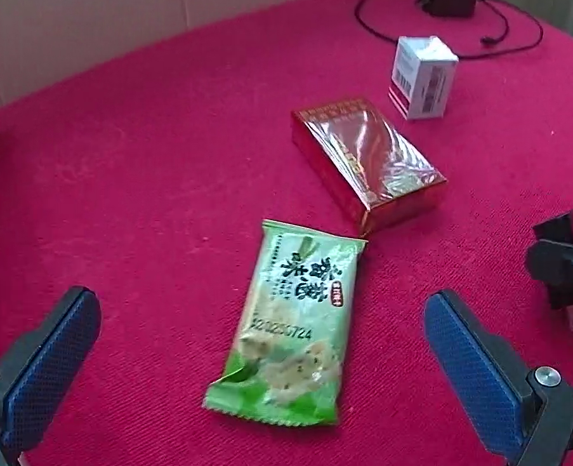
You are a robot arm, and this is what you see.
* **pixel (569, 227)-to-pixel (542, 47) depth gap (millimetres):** 219
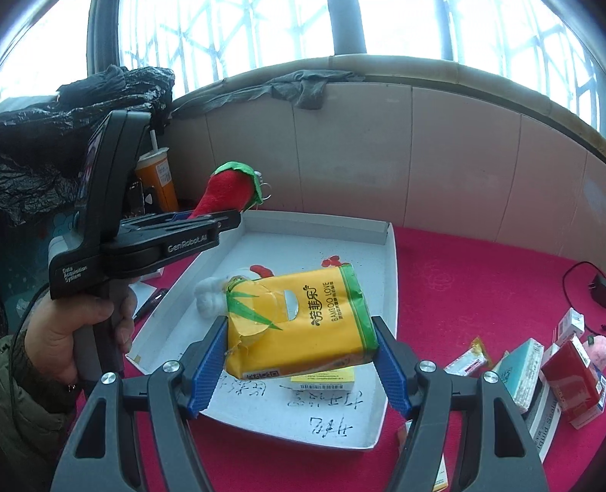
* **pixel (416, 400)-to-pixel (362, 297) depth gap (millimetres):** 55
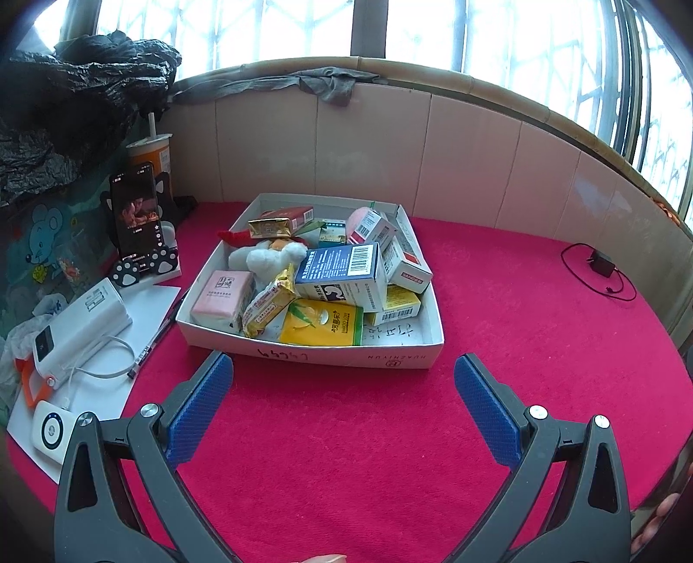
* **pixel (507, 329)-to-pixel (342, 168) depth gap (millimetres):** 174
